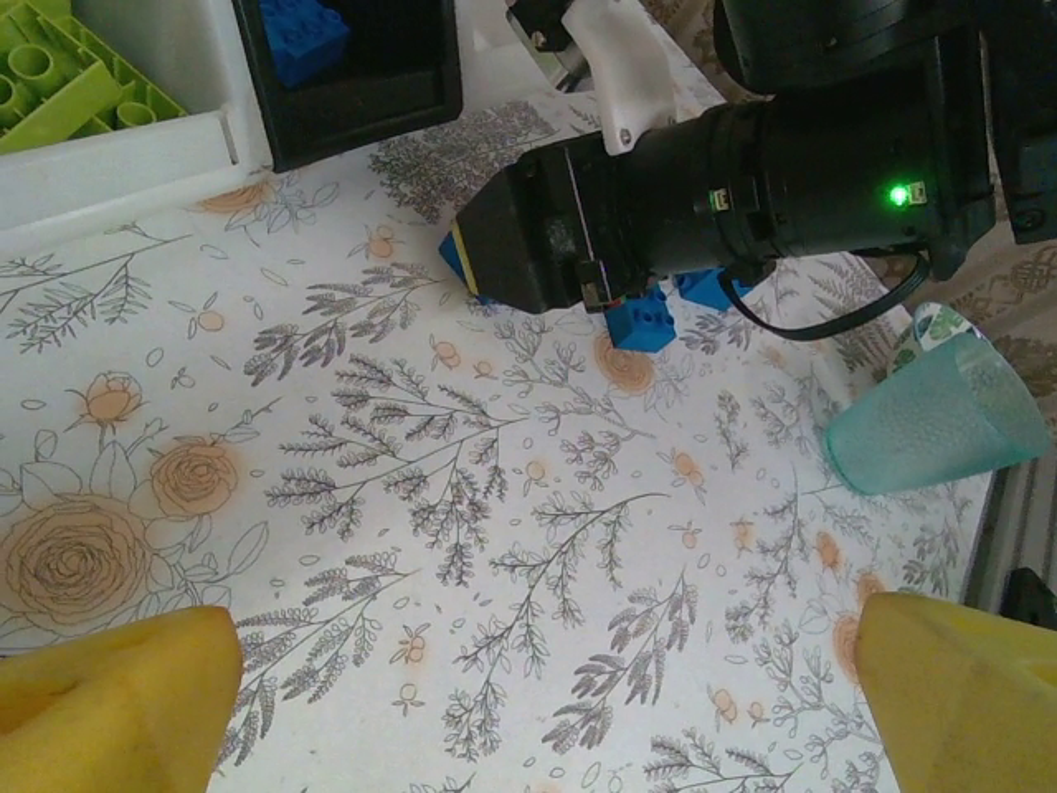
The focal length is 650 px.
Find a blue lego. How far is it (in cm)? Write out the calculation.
Position in the image: (639, 322)
Opposite edges: (609, 334), (669, 314)
Apparent size = √((669 − 609)² + (334 − 314)²) = 63 px
Physical size ≈ 3.4 cm
Distance = focal length × physical size ÷ apparent size = 650 × 3.4 ÷ 63 = 35.1 cm
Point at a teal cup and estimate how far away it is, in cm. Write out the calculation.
Position in the image: (955, 417)
Opposite edges: (901, 369), (956, 478)
Apparent size = √((956 − 901)² + (478 − 369)²) = 122 px
Physical size ≈ 6.8 cm
Distance = focal length × physical size ÷ apparent size = 650 × 6.8 ÷ 122 = 36.2 cm
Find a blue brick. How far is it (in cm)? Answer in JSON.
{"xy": [699, 288], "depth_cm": 40.7}
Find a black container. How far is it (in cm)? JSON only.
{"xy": [398, 83], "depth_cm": 30.7}
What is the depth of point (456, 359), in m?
0.302
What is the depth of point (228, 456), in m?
0.231
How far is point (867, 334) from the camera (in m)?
0.519
